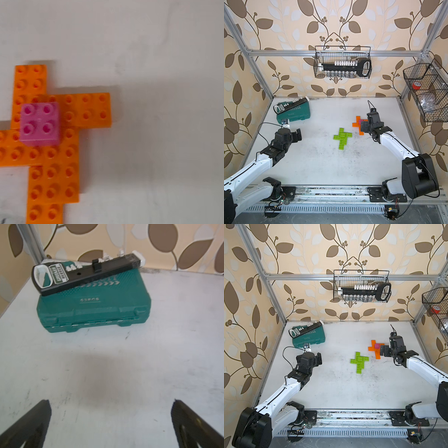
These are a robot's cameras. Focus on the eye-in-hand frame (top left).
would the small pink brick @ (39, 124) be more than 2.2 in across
no
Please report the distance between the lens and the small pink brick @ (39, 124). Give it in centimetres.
19.6 cm
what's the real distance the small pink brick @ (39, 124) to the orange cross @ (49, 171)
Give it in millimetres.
41 mm
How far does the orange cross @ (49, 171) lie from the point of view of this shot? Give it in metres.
0.203 m
